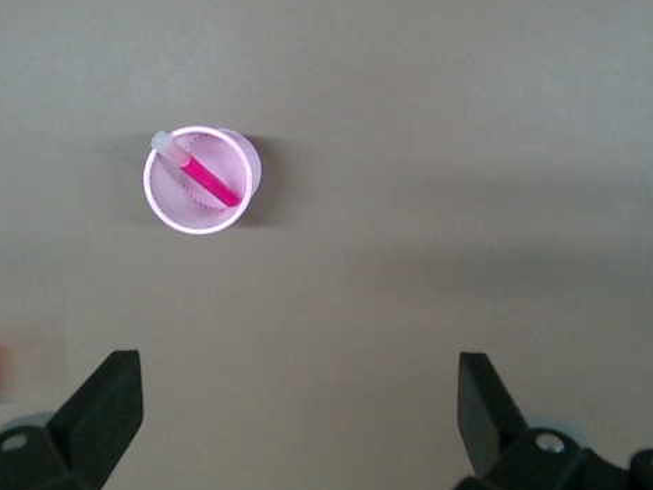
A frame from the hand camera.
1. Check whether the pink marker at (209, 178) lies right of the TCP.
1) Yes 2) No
2
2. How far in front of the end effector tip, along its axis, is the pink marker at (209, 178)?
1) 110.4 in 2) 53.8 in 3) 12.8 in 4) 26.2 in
3
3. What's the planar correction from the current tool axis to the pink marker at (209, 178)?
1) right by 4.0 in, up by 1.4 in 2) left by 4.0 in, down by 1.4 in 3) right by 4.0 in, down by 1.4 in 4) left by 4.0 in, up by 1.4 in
4
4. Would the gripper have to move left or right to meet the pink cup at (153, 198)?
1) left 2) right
1
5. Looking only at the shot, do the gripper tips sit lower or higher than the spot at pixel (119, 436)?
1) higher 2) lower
1
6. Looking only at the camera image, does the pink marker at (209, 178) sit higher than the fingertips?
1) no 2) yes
2
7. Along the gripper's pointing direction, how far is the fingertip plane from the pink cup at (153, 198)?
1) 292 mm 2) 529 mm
1
